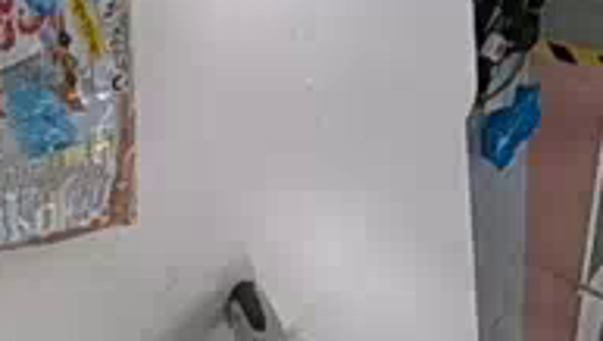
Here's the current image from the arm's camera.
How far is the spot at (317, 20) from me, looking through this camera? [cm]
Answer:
about 48.9 centimeters
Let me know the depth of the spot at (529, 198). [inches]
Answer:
about 145.7 inches
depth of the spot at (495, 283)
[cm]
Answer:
about 381.9 centimeters
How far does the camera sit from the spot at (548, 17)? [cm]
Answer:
about 265.2 centimeters
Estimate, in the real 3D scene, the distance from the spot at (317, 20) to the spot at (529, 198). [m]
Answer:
about 3.409 meters
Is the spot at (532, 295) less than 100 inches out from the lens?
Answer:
nope
